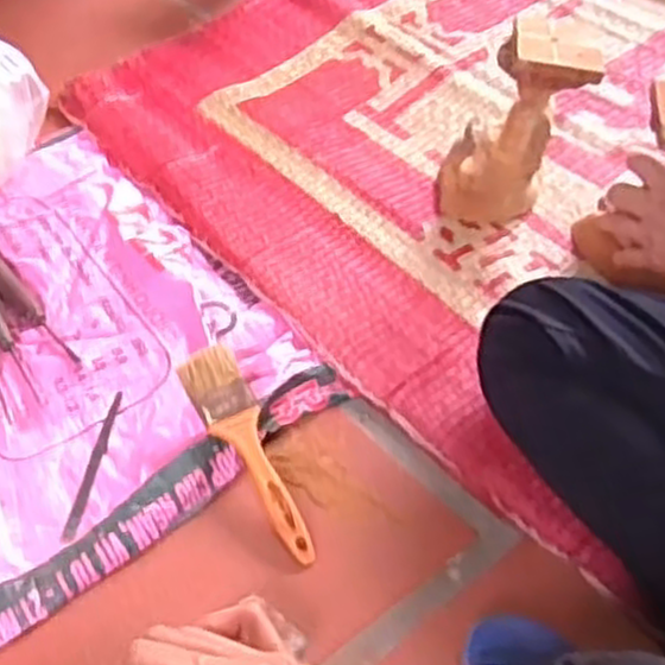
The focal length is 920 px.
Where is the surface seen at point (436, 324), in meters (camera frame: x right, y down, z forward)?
(0.084, -0.007, 0.834)

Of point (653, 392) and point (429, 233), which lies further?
point (429, 233)

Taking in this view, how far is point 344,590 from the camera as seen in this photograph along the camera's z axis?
68.0 cm

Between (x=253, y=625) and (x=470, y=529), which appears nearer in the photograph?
(x=253, y=625)

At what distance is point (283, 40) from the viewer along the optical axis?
3.597 feet

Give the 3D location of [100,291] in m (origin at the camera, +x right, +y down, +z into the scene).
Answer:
(-0.214, -0.037, 0.824)

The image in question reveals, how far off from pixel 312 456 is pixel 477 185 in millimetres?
317

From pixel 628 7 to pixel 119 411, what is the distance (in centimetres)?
80.1

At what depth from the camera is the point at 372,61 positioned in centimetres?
108.4

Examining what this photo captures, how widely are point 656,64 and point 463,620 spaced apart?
70.5 cm

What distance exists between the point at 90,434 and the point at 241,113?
431mm

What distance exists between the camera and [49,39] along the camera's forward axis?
1.09 m

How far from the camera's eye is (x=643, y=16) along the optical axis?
1.16 m

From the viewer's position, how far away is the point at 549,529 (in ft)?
2.37

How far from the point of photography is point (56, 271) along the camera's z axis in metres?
0.83

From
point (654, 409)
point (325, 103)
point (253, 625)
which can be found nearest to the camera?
point (253, 625)

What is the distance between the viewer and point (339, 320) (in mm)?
828

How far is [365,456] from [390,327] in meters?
0.13

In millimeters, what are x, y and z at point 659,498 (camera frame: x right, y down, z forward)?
(197, 103, 639)

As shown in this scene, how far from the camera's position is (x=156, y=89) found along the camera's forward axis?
1.02m

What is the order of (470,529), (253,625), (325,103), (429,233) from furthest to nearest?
1. (325,103)
2. (429,233)
3. (470,529)
4. (253,625)

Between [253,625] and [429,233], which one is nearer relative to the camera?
[253,625]

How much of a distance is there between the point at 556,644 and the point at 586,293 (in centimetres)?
24.0
